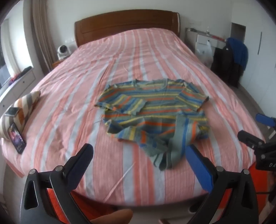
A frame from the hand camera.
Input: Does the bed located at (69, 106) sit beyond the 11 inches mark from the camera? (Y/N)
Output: Y
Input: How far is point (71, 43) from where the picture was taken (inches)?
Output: 61.2 inches
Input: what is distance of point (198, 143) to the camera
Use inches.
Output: 10.6 inches
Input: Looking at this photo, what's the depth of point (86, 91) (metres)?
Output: 0.585 metres
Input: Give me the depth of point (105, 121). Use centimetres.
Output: 38.3 centimetres
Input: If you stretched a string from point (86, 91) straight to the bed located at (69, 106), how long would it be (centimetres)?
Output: 13.4 centimetres
